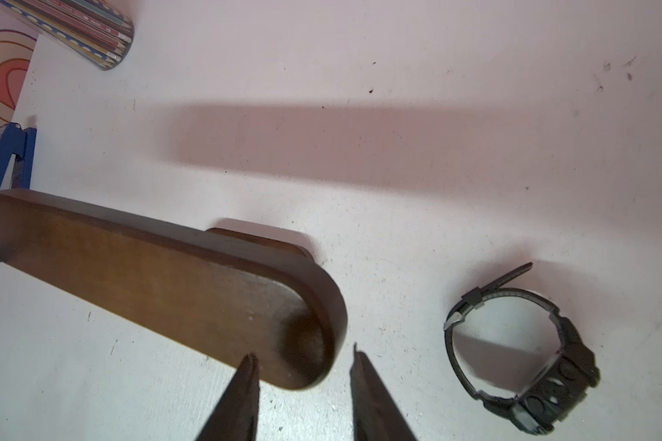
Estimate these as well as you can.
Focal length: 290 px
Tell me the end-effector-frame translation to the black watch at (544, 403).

4.9 inches to the right, 2.8 inches down, 1.3 inches forward.

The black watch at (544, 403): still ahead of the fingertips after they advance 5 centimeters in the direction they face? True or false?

False.

